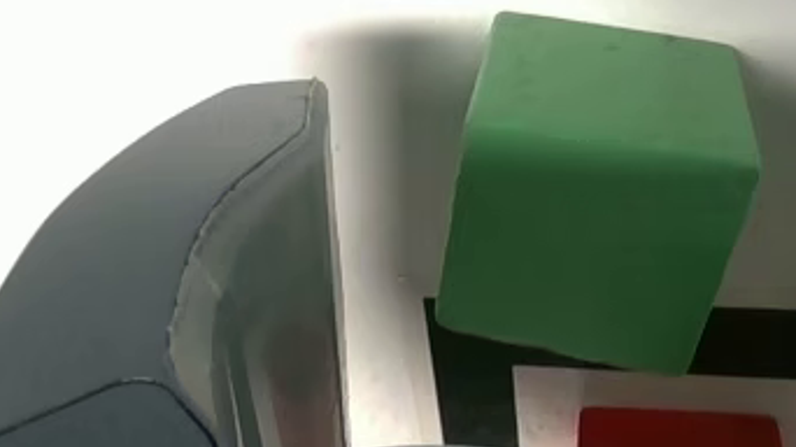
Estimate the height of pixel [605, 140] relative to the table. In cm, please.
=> 3.7 cm
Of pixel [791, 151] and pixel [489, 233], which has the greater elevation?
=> pixel [489, 233]
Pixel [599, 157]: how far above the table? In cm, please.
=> 3.9 cm
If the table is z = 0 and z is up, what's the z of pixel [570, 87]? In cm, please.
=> 2.4 cm
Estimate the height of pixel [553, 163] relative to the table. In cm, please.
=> 3.9 cm
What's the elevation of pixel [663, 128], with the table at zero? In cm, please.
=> 3.3 cm
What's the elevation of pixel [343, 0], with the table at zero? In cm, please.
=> 0.0 cm
